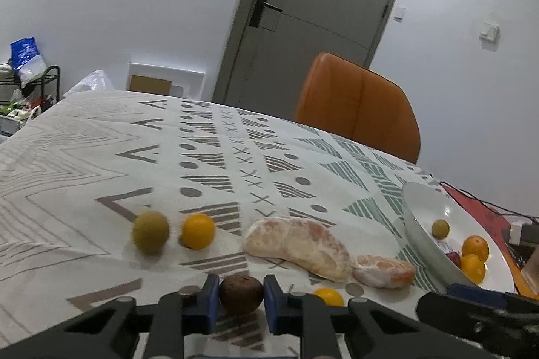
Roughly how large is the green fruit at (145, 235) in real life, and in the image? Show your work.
Real size: about 2.6 cm
Edges: (136, 246), (164, 216)
Size in pixels = sqrt((164 - 136)^2 + (246 - 216)^2) = 41 px
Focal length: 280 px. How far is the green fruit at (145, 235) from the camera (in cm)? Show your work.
Depth = focal length * real size / size in pixels = 280 * 2.6 / 41 = 17.8 cm
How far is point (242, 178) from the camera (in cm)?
27.1
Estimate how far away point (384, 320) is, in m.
0.081
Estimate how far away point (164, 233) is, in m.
0.173
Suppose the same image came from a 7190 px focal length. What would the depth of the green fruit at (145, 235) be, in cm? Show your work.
Depth = focal length * real size / size in pixels = 7190 * 2.6 / 41 = 456.0 cm
